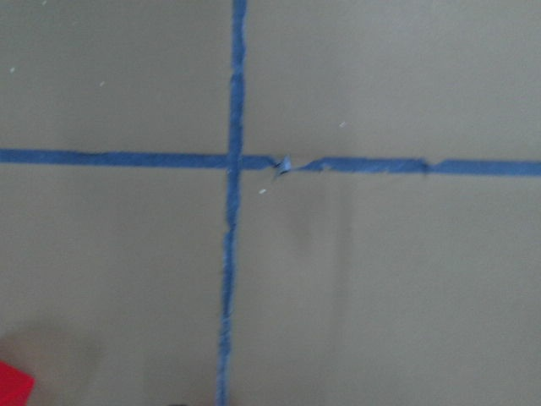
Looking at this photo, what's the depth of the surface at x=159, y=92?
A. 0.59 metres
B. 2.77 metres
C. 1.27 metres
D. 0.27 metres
D. 0.27 metres
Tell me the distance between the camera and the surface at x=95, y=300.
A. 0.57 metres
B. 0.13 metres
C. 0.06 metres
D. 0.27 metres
D. 0.27 metres
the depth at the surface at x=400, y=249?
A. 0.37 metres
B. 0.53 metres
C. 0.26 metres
C. 0.26 metres
